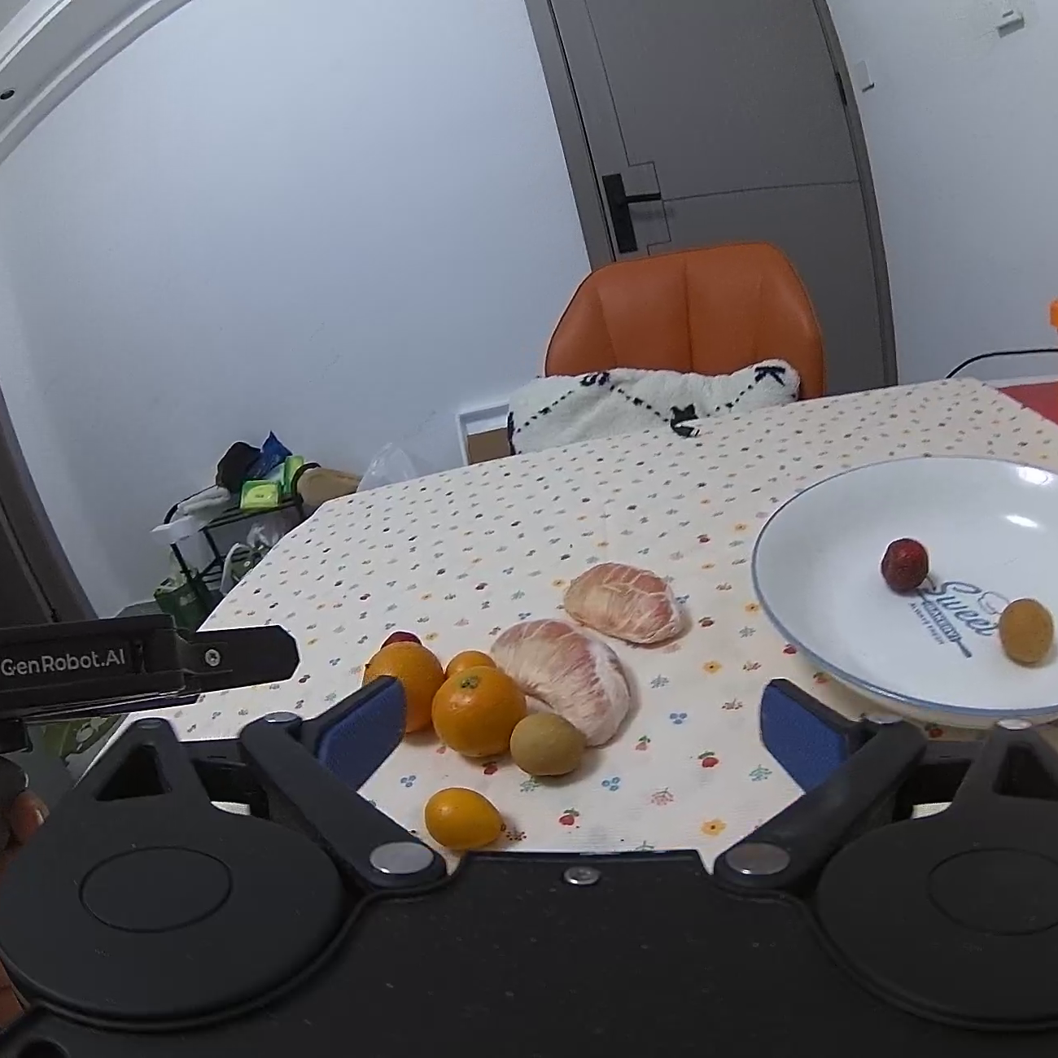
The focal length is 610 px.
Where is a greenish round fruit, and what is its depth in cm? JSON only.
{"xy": [546, 743], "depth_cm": 22.1}
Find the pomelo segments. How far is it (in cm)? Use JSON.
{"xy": [573, 680], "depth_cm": 25.6}
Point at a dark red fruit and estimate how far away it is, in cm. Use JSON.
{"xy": [904, 564], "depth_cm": 25.6}
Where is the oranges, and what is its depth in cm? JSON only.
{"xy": [479, 710], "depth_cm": 23.4}
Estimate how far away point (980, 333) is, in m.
1.155
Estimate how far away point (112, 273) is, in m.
1.584
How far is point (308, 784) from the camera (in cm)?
6.9
